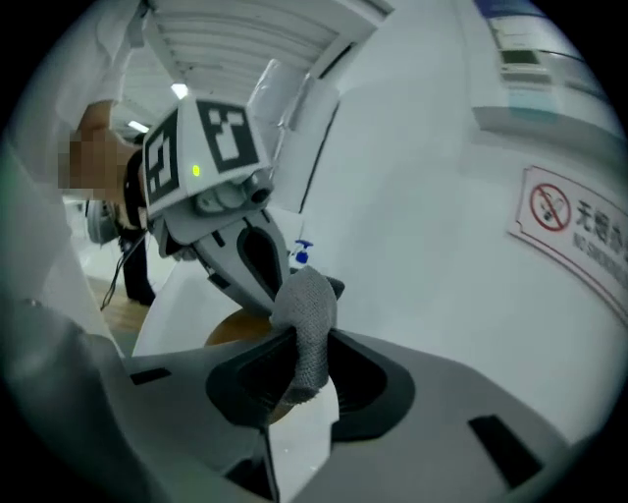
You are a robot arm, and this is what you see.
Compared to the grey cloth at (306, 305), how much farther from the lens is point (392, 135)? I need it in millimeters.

Around 194 mm

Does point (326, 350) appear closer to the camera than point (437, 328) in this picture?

Yes

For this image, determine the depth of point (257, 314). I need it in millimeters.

Around 124 mm

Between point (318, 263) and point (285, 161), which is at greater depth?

Point (285, 161)

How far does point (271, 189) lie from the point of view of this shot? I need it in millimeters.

Around 121 mm

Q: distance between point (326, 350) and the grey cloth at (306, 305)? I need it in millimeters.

Around 34 mm

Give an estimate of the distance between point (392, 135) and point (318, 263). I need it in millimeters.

Around 431 mm

